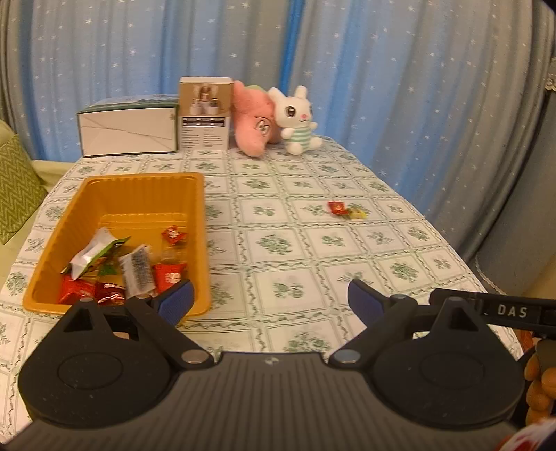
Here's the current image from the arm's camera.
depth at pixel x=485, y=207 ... 98.8 cm
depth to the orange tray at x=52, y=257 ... 23.1 cm
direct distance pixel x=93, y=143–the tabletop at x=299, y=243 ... 57.0 cm
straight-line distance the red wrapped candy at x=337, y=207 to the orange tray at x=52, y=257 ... 47.1 cm
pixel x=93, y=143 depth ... 53.9 cm
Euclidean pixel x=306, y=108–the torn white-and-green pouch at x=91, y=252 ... 60.1 cm
